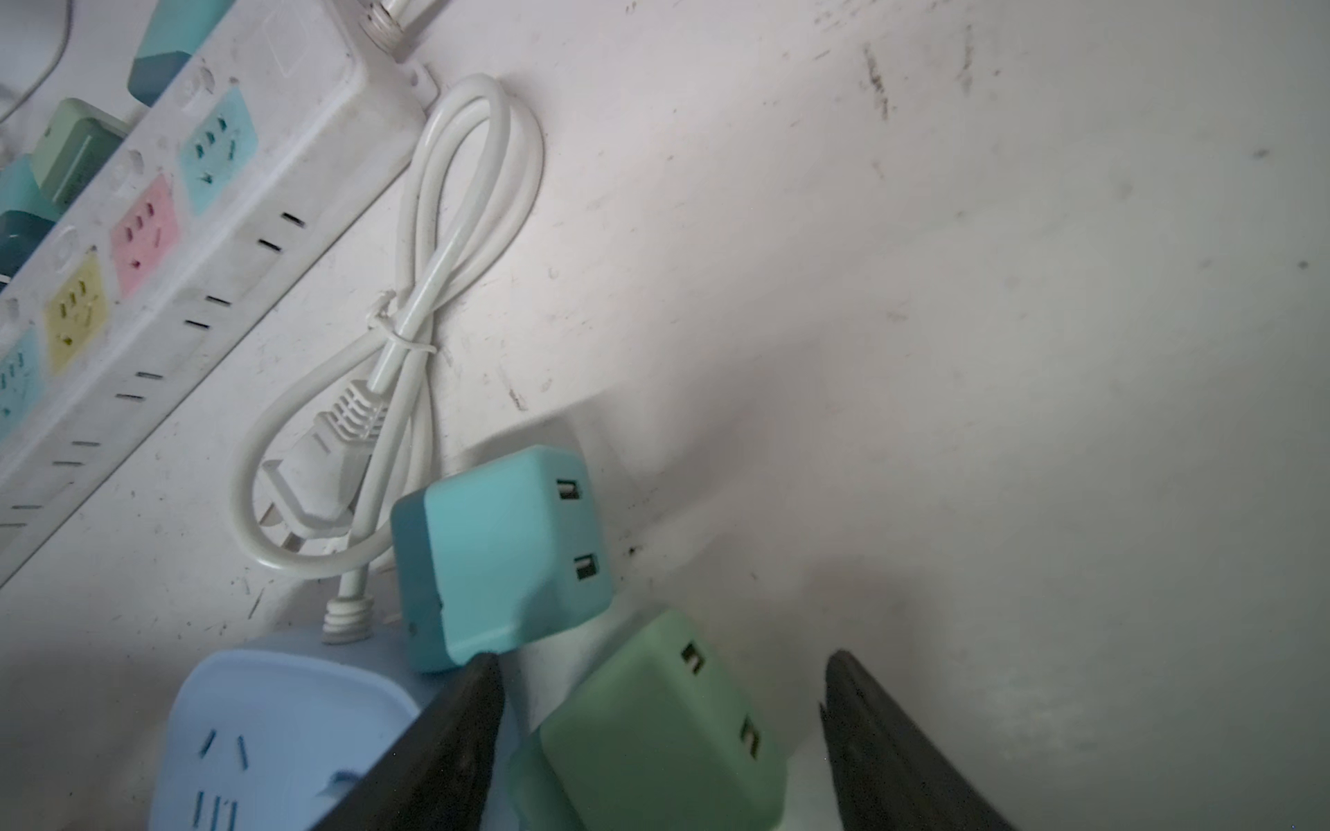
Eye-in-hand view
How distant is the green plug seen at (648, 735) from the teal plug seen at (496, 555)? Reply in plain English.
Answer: Roughly 1.9 inches.
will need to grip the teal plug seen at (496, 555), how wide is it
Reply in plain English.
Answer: Looks like 2.0 inches.
